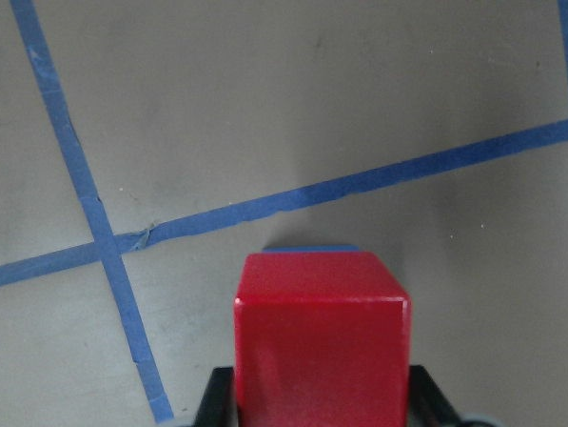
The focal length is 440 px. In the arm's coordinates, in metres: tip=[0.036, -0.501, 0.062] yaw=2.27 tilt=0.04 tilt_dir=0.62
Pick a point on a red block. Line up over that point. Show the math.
Red block: at (322, 318)
Where the gripper would land: (318, 391)
Gap right in the image ~ 0.000 m
Gap up in the image ~ 0.037 m
Image right, in the arm's axes = (cos(yaw), sin(yaw)) = (cos(2.27), sin(2.27)) = (-0.644, 0.765)
Image up, in the arm's axes = (-sin(yaw), cos(yaw)) = (-0.765, -0.644)
Move = gap right * image right + gap up * image up = 0.000 * (-0.644, 0.765) + 0.037 * (-0.765, -0.644) = (-0.028, -0.024) m
New position = tip + move = (0.036, -0.501) + (-0.028, -0.024) = (0.008, -0.525) m
Length of the move = sqrt((-0.028)**2 + (-0.024)**2) = 0.037 m
Lined up already (within 0.02 m)? 0.037 >= 0.02, so no
